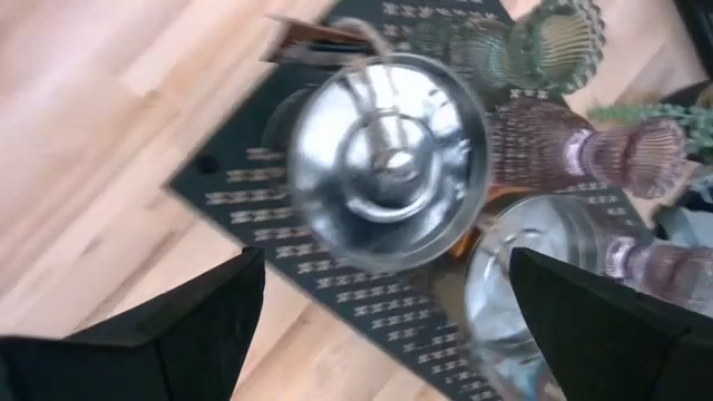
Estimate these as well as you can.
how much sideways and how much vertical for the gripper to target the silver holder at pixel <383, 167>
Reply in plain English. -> The move is 0.1 centimetres to the left and 2.3 centimetres up.
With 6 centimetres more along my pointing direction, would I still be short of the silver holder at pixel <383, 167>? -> no
